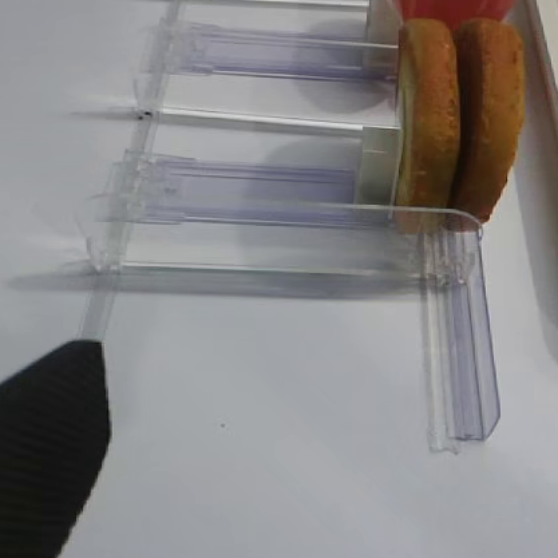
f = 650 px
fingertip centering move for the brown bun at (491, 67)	6.0 centimetres right and 3.6 centimetres up
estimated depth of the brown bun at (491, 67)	26.3 centimetres
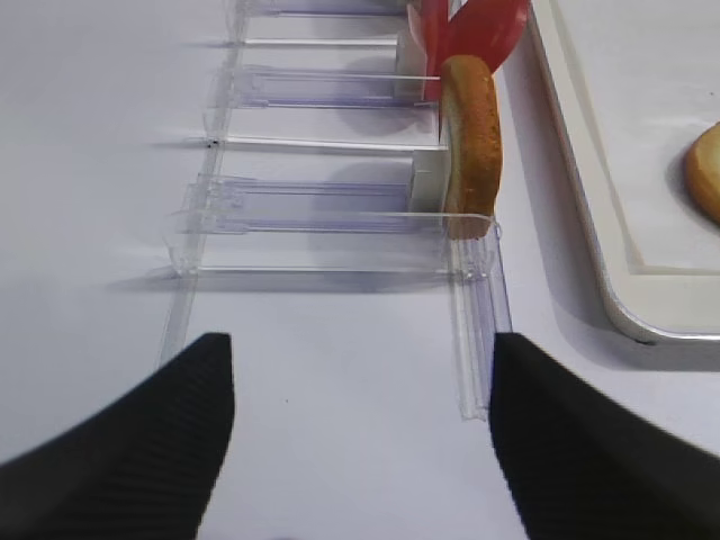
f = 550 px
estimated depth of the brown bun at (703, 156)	35.3 centimetres
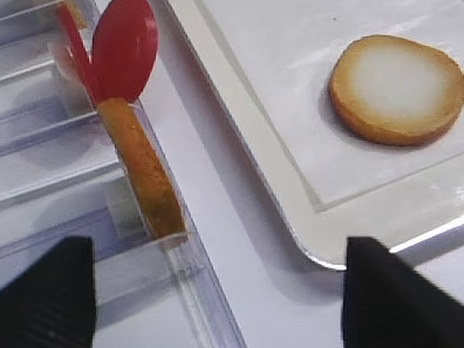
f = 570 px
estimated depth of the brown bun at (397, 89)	42.6 centimetres
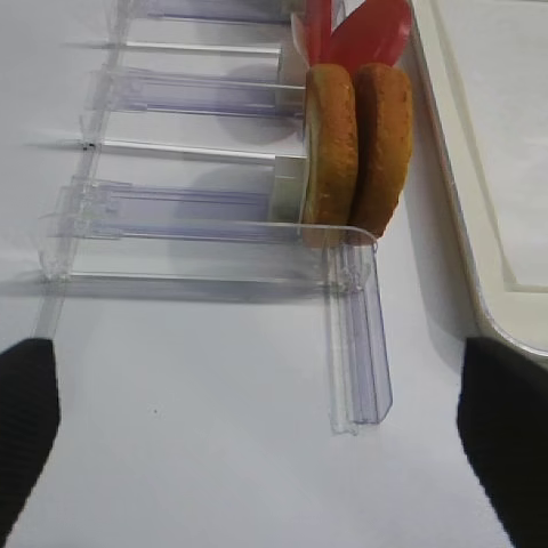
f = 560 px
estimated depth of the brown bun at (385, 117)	26.1 centimetres
